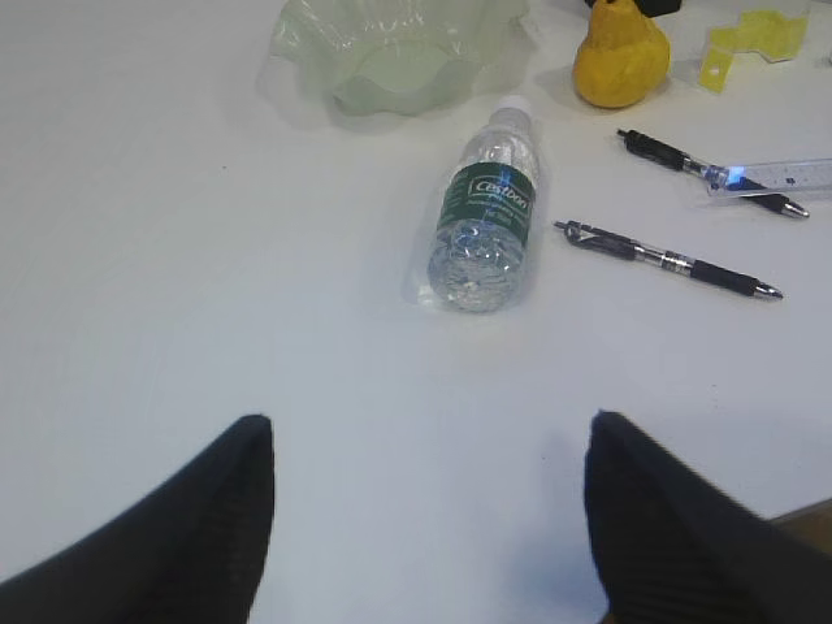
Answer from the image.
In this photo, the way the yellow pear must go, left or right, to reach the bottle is left.
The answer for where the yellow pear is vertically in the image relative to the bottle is up.
